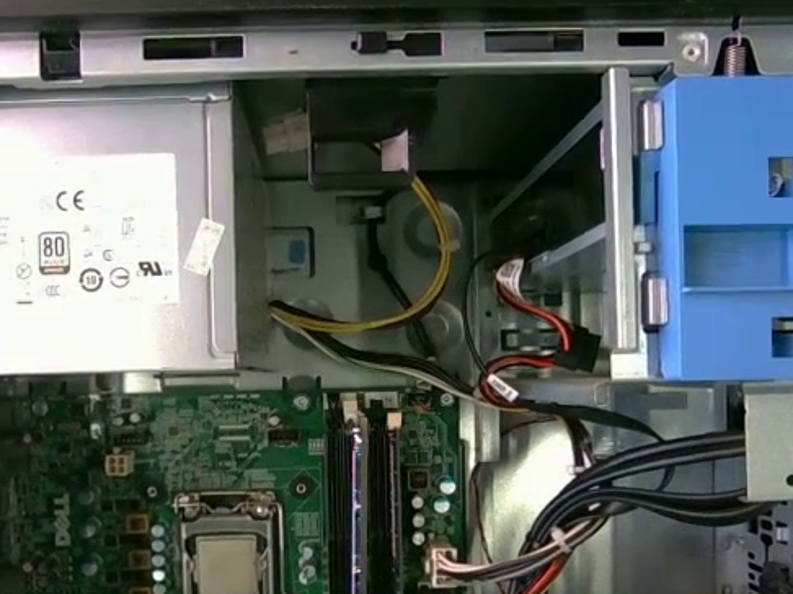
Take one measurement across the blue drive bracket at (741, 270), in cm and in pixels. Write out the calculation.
Real size ~ 8.0 cm
Edge pixels: (741, 77), (741, 379)
Size in pixels = 379 - 77 = 302 px
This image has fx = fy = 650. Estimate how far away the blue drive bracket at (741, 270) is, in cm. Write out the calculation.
Depth = focal length * real size / size in pixels = 650 * 8.0 / 302 = 17.2 cm
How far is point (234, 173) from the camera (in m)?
0.18
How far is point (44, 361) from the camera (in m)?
0.18
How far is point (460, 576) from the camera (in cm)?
29.0
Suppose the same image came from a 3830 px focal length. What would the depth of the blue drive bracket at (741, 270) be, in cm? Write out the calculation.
Depth = focal length * real size / size in pixels = 3830 * 8.0 / 302 = 101.5 cm
